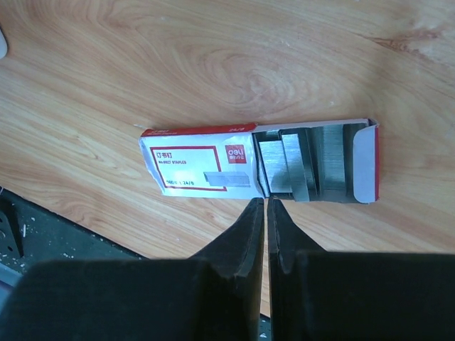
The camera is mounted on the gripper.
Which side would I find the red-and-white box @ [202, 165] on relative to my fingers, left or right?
left
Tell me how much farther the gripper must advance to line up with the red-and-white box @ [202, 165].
2.2 centimeters
